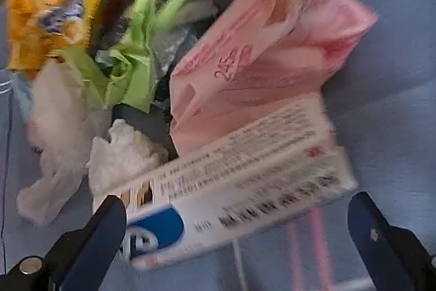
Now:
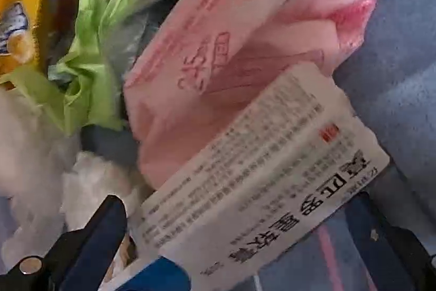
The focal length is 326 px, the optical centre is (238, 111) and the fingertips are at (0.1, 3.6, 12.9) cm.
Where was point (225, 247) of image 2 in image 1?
[218, 211]
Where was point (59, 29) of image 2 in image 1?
[105, 23]
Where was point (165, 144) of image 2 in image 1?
[193, 122]
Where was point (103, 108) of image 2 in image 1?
[139, 91]
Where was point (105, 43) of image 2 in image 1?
[151, 41]
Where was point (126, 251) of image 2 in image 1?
[143, 195]
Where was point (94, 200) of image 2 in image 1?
[119, 159]
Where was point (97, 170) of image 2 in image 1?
[127, 136]
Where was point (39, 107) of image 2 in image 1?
[85, 81]
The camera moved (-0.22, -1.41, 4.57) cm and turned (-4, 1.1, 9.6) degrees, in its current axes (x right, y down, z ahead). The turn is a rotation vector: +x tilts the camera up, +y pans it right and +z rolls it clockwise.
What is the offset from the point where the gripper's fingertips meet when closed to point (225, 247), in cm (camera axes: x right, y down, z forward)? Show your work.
Same point in image 1: (218, 211)
Lens distortion: too large to triangulate
Estimated depth ≈ 10.3 cm
Right of the camera ≈ -0.4 cm
Down from the camera ≈ 4.6 cm
Offset = (right, down, depth) − fingertips = (-0.4, 4.6, 10.3) − (0.1, 3.6, 12.9) = (-0.5, 1.0, -2.6) cm
Between the fingers? maybe
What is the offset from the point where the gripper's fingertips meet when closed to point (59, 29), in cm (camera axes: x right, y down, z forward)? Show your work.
Same point in image 1: (105, 23)
Lens distortion: too large to triangulate
Estimated depth ≈ 19.7 cm
Right of the camera ≈ -12.5 cm
Down from the camera ≈ -5.7 cm
Offset = (right, down, depth) − fingertips = (-12.5, -5.7, 19.7) − (0.1, 3.6, 12.9) = (-12.6, -9.3, 6.8) cm
Between the fingers? no
